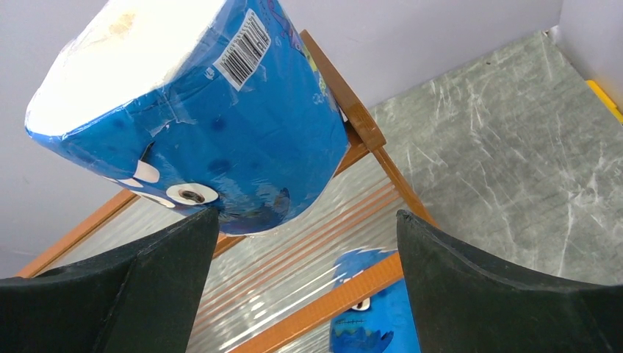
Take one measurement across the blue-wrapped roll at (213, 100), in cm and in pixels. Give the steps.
Real size ~ 13.2 cm
Endpoints: (80, 35), (339, 162)
Size in pixels = sqrt((339 - 80)**2 + (162 - 35)**2) = 288 px
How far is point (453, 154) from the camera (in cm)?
45.2
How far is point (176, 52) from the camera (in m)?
0.10
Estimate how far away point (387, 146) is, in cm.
50.4
